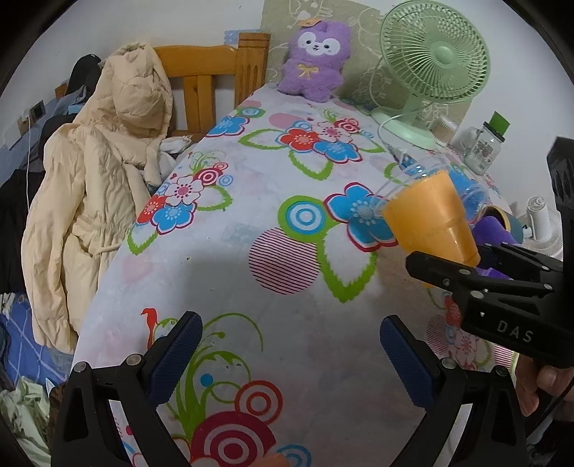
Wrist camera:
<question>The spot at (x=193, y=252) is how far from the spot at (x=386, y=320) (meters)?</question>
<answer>approx. 0.149 m</answer>
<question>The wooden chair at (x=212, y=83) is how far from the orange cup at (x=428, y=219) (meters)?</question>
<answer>approx. 0.625 m</answer>
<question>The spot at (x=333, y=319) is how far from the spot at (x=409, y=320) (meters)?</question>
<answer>approx. 0.072 m</answer>
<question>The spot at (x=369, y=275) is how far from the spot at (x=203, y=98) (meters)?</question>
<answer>approx. 0.629 m</answer>
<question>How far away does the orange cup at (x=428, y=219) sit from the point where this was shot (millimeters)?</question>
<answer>approx. 125 mm</answer>
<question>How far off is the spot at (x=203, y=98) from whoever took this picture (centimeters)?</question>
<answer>approx. 48.4 cm</answer>
